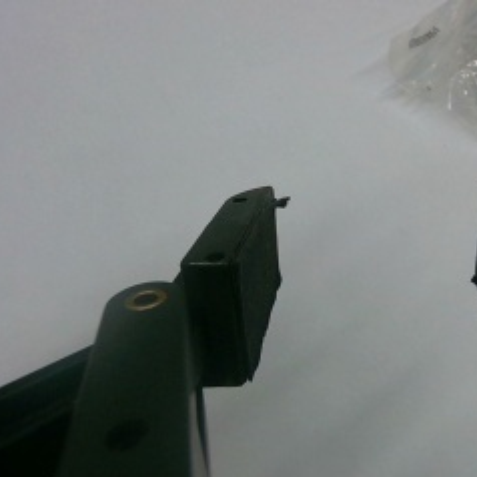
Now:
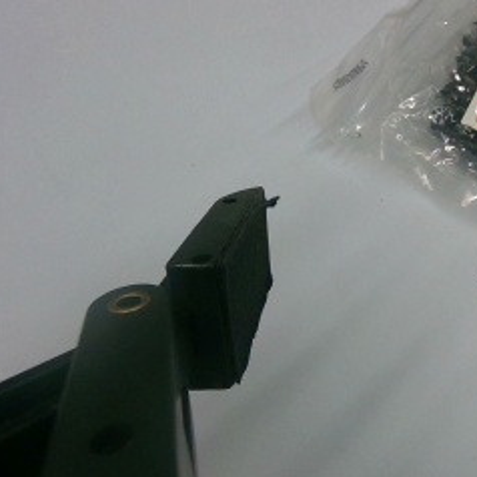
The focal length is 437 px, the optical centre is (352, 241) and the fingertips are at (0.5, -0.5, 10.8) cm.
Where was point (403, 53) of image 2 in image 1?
[473, 23]
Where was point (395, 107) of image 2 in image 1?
[464, 65]
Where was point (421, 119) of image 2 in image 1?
out of view
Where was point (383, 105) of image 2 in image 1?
[453, 64]
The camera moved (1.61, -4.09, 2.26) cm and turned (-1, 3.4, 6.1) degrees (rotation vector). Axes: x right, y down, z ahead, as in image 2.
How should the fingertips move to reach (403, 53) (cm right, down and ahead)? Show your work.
Match in image 1: (473, 23)
Lens distortion: small
With the camera's turn undone = (473, 23) rotated by (1, -3.4, -6.1) degrees = (423, 6)
Shift in y = 6 - 53 = -47 px
Pixels from centre = 6 - 241 = -235 px
Depth = (focal length · move down - pixels from centre · move ahead) / shift = (437 · (-4.09) - (-235) · 2.26) / (-47) = (-1787.33 - (-531.1)) / (-47) = -1256.23 / (-47) = 26.7 cm
Right of the camera = (x - centre x) · depth / focal length = (403 - 352) · 26.7 / 437 = 3.1 cm
Down from the camera = (y - centre y) · depth / focal length = (53 - 241) · 26.7 / 437 = -11.5 cm
From the fingertips = (right, down, depth) - fingertips = (3.1, -11.5, 26.7) - (0.5, -0.5, 10.8) = (2.6, -11.0, 15.9) cm
Between the fingers? no
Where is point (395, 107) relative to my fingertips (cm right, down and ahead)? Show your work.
Match in image 1: (464, 65)
Lens distortion: small
With the camera's turn undone = (464, 65) rotated by (1, -3.4, -6.1) degrees = (418, 49)
Shift in y = 49 - 107 = -58 px
Pixels from centre = 49 - 241 = -192 px
Depth = (focal length · move down - pixels from centre · move ahead) / shift = (437 · (-4.09) - (-192) · 2.26) / (-58) = (-1787.33 - (-433.92)) / (-58) = -1353.41 / (-58) = 23.3 cm
Right of the camera = (x - centre x) · depth / focal length = (395 - 352) · 23.3 / 437 = 2.3 cm
Down from the camera = (y - centre y) · depth / focal length = (107 - 241) · 23.3 / 437 = -7.1 cm
From the fingertips = (right, down, depth) - fingertips = (2.3, -7.1, 23.3) - (0.5, -0.5, 10.8) = (1.8, -6.6, 12.5) cm
Between the fingers? no
